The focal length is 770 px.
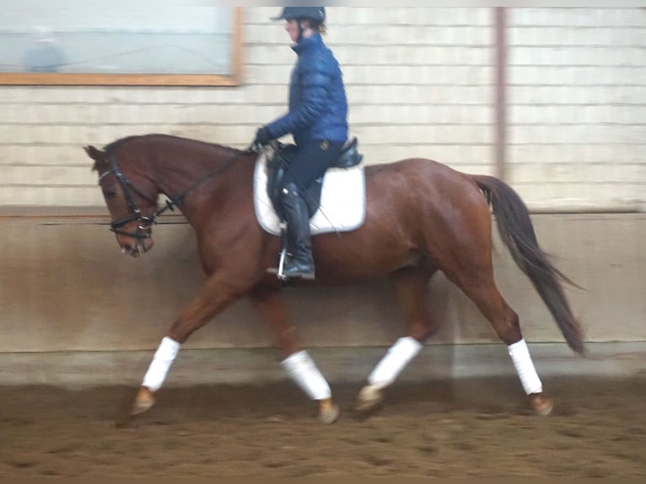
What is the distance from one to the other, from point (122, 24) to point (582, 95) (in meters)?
3.99

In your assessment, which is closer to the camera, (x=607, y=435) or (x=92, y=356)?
(x=607, y=435)

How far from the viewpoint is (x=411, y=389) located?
19.5 ft

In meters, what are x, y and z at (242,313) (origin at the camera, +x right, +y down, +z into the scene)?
(-0.64, 0.57, 6.09)

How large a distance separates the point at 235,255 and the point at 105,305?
1.50m

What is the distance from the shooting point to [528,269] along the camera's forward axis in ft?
18.1

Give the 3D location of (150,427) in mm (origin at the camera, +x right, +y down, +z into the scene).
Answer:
(-1152, 1236, 5125)

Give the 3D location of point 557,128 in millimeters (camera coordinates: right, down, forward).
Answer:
(2027, -983, 6648)

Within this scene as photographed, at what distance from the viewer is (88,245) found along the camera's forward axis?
6051 millimetres

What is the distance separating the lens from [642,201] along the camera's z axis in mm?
6664

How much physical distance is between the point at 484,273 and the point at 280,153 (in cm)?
163

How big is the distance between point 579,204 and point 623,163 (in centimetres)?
54

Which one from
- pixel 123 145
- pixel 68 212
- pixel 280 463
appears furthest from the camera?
pixel 68 212

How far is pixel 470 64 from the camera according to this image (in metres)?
6.57

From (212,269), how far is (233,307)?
94cm

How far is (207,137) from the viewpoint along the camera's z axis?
6527 millimetres

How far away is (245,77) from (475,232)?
2.50 meters

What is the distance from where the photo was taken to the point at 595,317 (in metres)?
6.23

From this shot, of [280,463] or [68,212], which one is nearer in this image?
[280,463]

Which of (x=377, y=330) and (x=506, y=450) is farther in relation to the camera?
(x=377, y=330)

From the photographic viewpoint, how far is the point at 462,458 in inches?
178

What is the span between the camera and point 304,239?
5059 millimetres

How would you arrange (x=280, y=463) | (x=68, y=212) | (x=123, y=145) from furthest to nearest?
(x=68, y=212), (x=123, y=145), (x=280, y=463)
